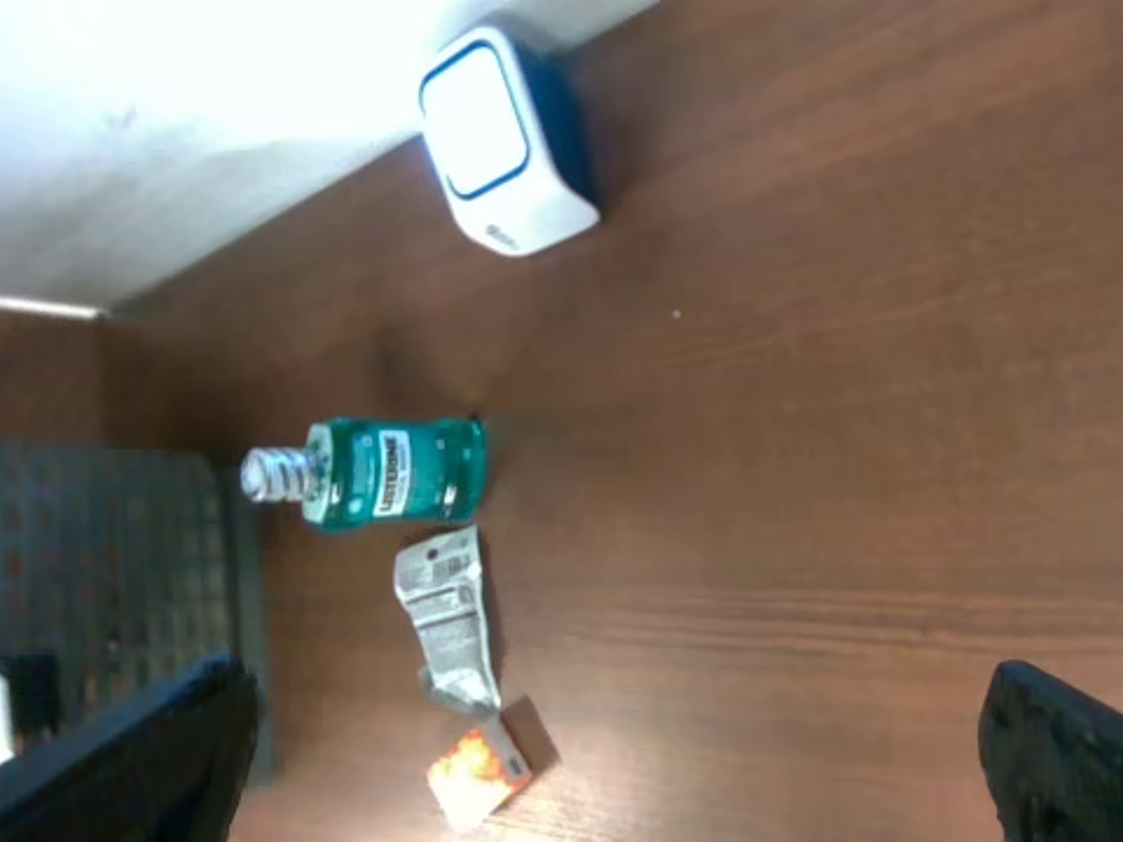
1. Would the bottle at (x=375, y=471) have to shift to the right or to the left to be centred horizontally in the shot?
right
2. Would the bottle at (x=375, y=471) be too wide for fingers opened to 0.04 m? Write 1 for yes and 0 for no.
1
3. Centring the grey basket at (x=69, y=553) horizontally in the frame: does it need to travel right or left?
right
